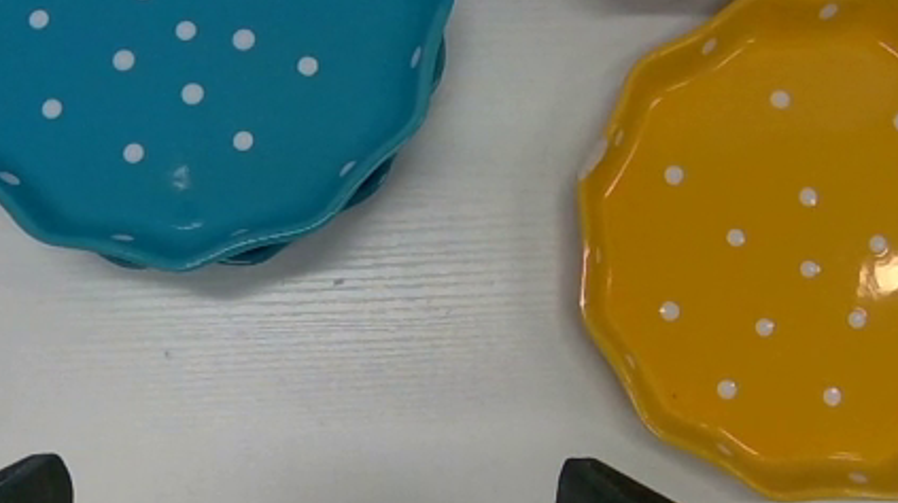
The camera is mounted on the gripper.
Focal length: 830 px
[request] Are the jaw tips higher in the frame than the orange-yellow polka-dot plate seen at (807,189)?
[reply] no
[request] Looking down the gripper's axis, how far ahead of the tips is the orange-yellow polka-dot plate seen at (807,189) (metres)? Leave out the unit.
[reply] 0.18
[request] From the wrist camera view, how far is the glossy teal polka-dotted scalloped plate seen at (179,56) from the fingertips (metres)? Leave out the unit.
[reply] 0.22
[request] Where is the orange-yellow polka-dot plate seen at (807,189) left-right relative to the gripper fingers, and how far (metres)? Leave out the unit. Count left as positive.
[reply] -0.18
